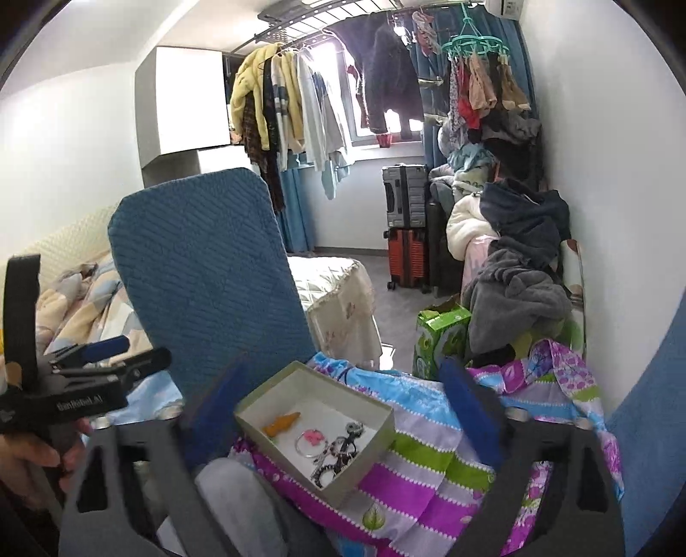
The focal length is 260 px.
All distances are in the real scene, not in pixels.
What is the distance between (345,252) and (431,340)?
6.110 feet

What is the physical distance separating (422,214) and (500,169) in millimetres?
565

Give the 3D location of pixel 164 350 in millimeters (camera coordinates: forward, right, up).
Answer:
(167, -137, -50)

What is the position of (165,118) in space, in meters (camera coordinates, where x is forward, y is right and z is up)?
(1.339, -1.315, 1.262)

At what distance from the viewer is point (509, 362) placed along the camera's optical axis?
25.26 inches

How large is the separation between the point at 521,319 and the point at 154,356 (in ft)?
2.439

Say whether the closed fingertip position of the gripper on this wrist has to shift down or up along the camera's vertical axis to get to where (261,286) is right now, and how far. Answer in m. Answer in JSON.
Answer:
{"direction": "up", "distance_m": 0.035}

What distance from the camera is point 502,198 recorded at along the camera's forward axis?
851 millimetres

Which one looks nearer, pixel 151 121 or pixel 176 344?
pixel 176 344

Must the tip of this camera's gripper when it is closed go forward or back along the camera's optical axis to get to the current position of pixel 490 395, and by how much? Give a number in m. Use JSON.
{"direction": "back", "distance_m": 0.049}

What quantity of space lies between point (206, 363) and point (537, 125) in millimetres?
1779

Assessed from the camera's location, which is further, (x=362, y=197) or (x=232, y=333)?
(x=362, y=197)

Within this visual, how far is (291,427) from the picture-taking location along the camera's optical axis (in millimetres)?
484

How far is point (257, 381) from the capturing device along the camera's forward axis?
503 millimetres

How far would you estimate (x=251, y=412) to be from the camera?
449 millimetres

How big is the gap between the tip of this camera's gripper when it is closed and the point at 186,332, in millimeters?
355

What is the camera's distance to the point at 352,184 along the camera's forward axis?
88.34 inches

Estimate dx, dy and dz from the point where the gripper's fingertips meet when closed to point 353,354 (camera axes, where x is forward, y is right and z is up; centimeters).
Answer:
(83.0, 4.5, -21.7)

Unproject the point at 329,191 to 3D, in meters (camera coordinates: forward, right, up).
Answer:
(1.751, -0.083, 0.661)

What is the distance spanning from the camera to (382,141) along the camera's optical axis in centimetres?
179.6

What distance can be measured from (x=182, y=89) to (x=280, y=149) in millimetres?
1295

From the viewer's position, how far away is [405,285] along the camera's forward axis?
1795 mm

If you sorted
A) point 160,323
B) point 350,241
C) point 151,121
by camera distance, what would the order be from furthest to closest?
point 350,241
point 151,121
point 160,323

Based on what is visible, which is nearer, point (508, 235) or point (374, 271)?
point (508, 235)

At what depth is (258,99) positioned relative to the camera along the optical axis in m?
1.159

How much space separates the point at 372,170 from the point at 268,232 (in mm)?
1849

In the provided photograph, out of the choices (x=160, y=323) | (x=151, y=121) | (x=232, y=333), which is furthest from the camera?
(x=151, y=121)
